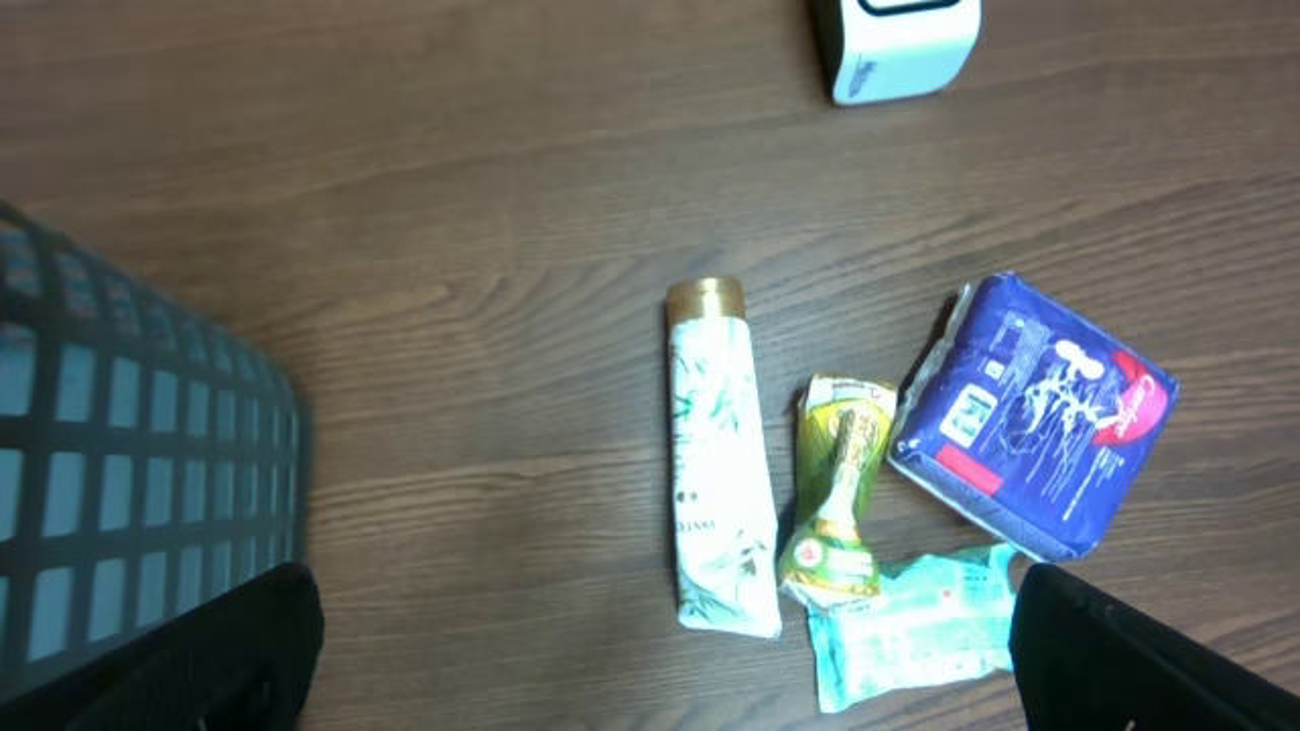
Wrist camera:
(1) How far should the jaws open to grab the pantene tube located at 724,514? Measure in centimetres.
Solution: 5.3 centimetres
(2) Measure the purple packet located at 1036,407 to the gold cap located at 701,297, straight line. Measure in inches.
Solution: 7.9 inches
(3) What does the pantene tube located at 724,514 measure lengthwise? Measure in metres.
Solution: 0.205 metres
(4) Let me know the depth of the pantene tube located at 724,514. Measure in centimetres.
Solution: 37.6 centimetres
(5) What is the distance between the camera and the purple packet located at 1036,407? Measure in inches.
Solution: 14.6 inches
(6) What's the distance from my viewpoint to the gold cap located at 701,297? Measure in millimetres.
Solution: 400 millimetres
